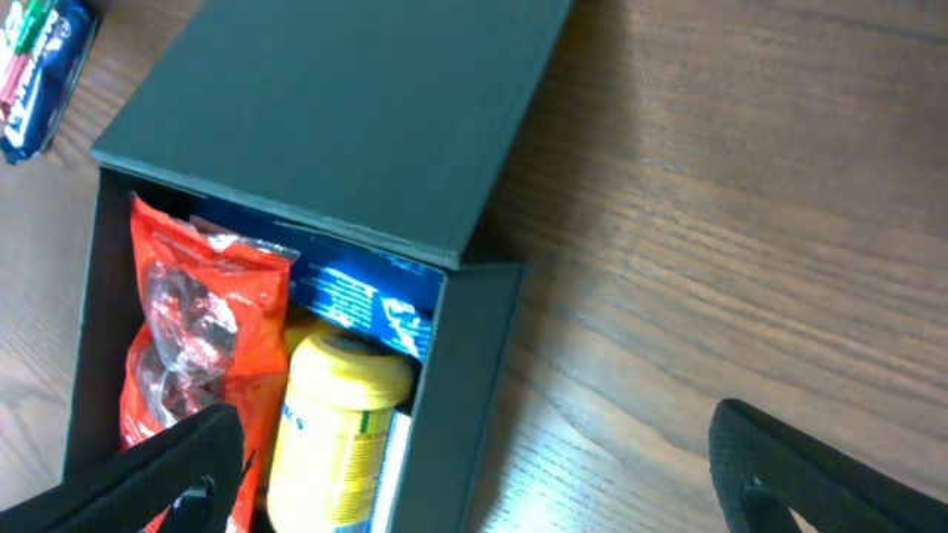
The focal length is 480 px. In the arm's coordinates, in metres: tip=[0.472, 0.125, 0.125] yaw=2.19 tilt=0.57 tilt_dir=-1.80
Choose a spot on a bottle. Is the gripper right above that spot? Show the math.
Bottle: at (350, 379)
Going straight down, the gripper lands at: (584, 338)
Offset right in the picture ≈ -0.092 m
Offset up in the picture ≈ -0.018 m
Picture right, in the arm's axes = (cos(yaw), sin(yaw)) = (cos(2.19), sin(2.19)) = (-0.580, 0.814)
Picture up, in the arm's axes = (-sin(yaw), cos(yaw)) = (-0.814, -0.580)
Move = offset right × picture right + offset up × picture up = -0.092 × (-0.580, 0.814) + (-0.018) × (-0.814, -0.580) = (0.068, -0.064) m
Target = tip + move = (0.472, 0.125) + (0.068, -0.064) = (0.540, 0.061) m
Distance to move = √(0.068² + (-0.064)²) = 0.093 m
Lined up (within 0.02 m)? 0.093 ≥ 0.02, so no
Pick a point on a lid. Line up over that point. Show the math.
Lid: at (328, 111)
Going straight down, the gripper lands at: (584, 338)
Offset right in the picture ≈ -0.093 m
Offset up in the picture ≈ 0.095 m
Picture right, in the arm's axes = (cos(yaw), sin(yaw)) = (cos(2.19), sin(2.19)) = (-0.580, 0.814)
Picture up, in the arm's axes = (-sin(yaw), cos(yaw)) = (-0.814, -0.580)
Move = offset right × picture right + offset up × picture up = -0.093 × (-0.580, 0.814) + 0.095 × (-0.814, -0.580) = (-0.023, -0.131) m
Target = tip + move = (0.472, 0.125) + (-0.023, -0.131) = (0.449, -0.006) m
Distance to move = √((-0.023)² + (-0.131)²) = 0.133 m
Already lined up (within 0.02 m)? 0.133 ≥ 0.02, so no
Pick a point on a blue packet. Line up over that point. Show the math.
Blue packet: at (70, 24)
Going straight down, the gripper lands at: (584, 338)
Offset right in the picture ≈ -0.360 m
Offset up in the picture ≈ 0.200 m
Picture right, in the arm's axes = (cos(yaw), sin(yaw)) = (cos(2.19), sin(2.19)) = (-0.580, 0.814)
Picture up, in the arm's axes = (-sin(yaw), cos(yaw)) = (-0.814, -0.580)
Move = offset right × picture right + offset up × picture up = -0.360 × (-0.580, 0.814) + 0.200 × (-0.814, -0.580) = (0.046, -0.409) m
Target = tip + move = (0.472, 0.125) + (0.046, -0.409) = (0.518, -0.284) m
Distance to move = √(0.046² + (-0.409)²) = 0.412 m
Already lined up (within 0.02 m)? 0.412 ≥ 0.02, so no
